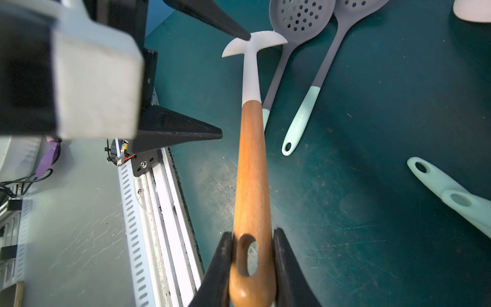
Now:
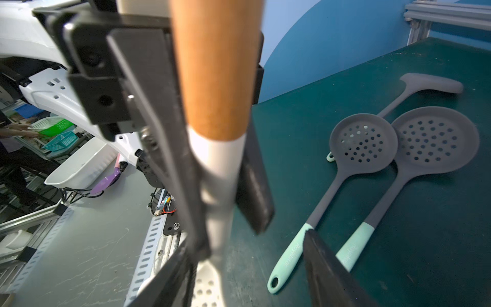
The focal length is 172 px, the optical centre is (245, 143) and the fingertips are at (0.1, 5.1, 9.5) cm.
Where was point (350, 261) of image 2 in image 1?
[303, 123]
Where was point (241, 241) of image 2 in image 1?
[209, 149]
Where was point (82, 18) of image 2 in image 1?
out of view
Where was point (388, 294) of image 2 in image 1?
[334, 133]
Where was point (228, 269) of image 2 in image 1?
[205, 175]
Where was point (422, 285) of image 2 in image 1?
[358, 117]
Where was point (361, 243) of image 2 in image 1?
[311, 104]
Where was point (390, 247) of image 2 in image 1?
[334, 98]
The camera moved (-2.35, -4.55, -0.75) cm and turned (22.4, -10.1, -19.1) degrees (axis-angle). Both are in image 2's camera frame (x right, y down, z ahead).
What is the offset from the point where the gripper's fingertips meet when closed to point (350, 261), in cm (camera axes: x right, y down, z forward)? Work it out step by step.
Match in image 1: (303, 123)
Lens distortion: small, but non-square pixels can throw off triangulation
Depth by eye ≈ 22.8 cm
Right of the camera ≈ 13.9 cm
Down from the camera ≈ 14.6 cm
Offset = (right, down, depth) - fingertips = (13.9, 14.6, 22.8) - (0.1, 5.1, 9.5) = (13.8, 9.5, 13.3) cm
Between the fingers? no
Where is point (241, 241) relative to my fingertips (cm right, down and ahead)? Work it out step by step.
Match in image 1: (209, 149)
Lens distortion: small, but non-square pixels can throw off triangulation
Depth by eye ≈ 30.7 cm
Right of the camera ≈ -0.9 cm
Down from the camera ≈ 16.3 cm
Offset = (right, down, depth) - fingertips = (-0.9, 16.3, 30.7) - (0.1, 5.1, 9.5) = (-1.0, 11.2, 21.2) cm
Between the fingers? no
